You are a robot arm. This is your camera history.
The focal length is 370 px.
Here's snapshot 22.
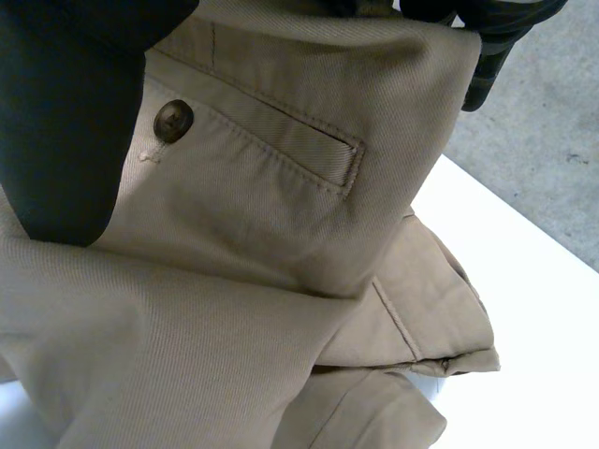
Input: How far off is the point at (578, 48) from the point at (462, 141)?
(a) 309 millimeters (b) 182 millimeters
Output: b
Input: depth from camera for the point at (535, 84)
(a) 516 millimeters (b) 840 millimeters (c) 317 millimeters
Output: a
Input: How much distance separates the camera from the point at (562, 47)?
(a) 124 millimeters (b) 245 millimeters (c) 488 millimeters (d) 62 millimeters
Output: c
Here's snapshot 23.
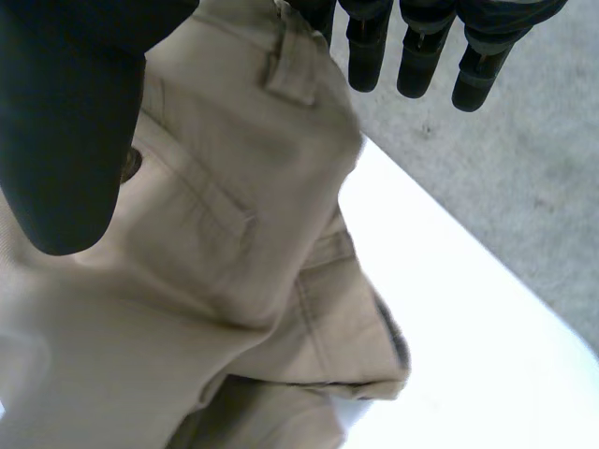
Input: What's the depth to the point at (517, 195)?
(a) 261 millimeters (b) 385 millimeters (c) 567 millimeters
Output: c
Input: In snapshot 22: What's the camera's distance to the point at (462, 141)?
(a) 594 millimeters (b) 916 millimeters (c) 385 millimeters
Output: a
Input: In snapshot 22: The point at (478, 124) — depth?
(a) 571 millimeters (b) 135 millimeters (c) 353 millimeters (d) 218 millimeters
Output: a
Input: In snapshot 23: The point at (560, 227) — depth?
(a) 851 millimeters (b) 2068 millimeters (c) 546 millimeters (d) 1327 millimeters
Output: c
